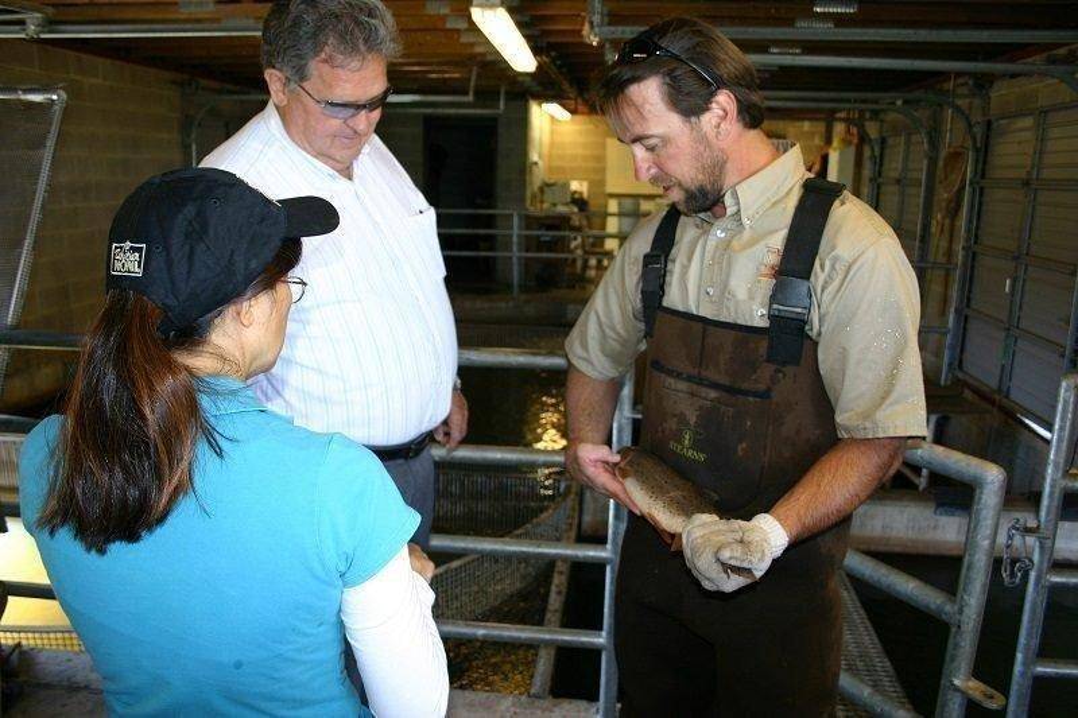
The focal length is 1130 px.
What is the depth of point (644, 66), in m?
1.91
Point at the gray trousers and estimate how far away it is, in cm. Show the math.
Position in the image: (423, 504)
Endpoints: (356, 690), (429, 447)
Size in the image = sqrt((429 - 356)^2 + (690 - 447)^2) = 254 px
Actual size: about 49.5 cm
Distance from the camera = focal length * actual size / size in the image = 1130 * 49.5 / 254 = 220.2 cm
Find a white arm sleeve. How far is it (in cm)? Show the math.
Position in the image: (396, 641)
Endpoints: (380, 570), (414, 715)
Size in the image = sqrt((414 - 380)^2 + (715 - 570)^2) = 149 px
Actual size: about 19.2 cm
Distance from the camera = focal length * actual size / size in the image = 1130 * 19.2 / 149 = 145.6 cm
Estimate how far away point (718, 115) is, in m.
1.92
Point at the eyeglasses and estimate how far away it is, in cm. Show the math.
Position in the image: (659, 51)
Endpoints: (623, 45), (721, 82)
Size in the image = sqrt((721 - 623)^2 + (82 - 45)^2) = 105 px
Actual size: about 18.0 cm
Distance from the camera = focal length * actual size / size in the image = 1130 * 18.0 / 105 = 193.7 cm
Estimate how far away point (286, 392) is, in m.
2.00
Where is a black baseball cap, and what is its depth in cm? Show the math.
Position in the image: (202, 240)
Endpoints: (105, 267), (332, 205)
Size in the image = sqrt((332 - 105)^2 + (267 - 205)^2) = 235 px
Actual size: about 28.9 cm
Distance from the camera = focal length * actual size / size in the image = 1130 * 28.9 / 235 = 139.0 cm
